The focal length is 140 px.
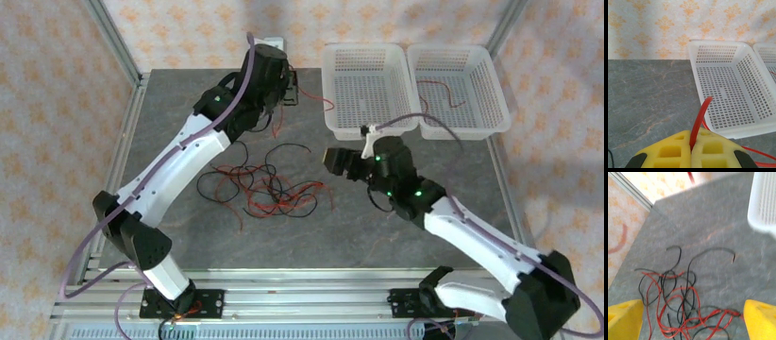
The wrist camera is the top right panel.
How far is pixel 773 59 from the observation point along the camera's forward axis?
25.82 inches

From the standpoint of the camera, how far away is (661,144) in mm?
70

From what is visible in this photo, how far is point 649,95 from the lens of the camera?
466 mm

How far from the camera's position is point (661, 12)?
0.405 m

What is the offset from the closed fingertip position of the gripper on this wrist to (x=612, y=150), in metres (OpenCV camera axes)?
(-0.212, 0.141, 0.268)

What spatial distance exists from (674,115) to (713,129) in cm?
15.4

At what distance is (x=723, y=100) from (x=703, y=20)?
287mm

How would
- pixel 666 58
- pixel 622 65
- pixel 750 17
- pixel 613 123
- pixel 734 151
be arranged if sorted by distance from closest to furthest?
pixel 734 151 < pixel 613 123 < pixel 750 17 < pixel 622 65 < pixel 666 58

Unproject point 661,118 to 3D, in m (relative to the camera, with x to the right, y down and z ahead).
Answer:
(-0.096, 0.108, 0.433)

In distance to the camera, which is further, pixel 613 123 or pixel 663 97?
pixel 663 97

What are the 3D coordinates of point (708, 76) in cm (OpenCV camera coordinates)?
(6.5, -2.9, 55.3)

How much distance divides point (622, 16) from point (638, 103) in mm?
261

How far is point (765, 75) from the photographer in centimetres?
48.0

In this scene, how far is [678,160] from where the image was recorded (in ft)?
0.190

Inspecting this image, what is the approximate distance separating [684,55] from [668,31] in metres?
0.129

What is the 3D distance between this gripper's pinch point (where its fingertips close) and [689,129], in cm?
35.6

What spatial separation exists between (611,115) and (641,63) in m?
0.217

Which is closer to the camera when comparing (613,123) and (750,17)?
(613,123)

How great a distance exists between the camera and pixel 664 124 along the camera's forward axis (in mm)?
424

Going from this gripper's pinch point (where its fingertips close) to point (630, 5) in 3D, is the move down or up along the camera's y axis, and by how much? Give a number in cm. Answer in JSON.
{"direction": "up", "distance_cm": 24.9}

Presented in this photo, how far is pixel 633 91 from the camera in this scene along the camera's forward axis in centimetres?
46.3

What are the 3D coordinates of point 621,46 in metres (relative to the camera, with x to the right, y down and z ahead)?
(-0.244, -0.131, 0.476)

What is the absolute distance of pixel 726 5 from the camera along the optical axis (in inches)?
16.53

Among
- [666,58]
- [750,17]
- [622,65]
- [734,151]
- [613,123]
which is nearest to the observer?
[734,151]

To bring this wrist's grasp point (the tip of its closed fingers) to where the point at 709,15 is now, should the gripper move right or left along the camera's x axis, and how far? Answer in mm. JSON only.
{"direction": "right", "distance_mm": 56}

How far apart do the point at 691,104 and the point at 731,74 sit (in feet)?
0.742

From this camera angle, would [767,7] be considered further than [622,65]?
No
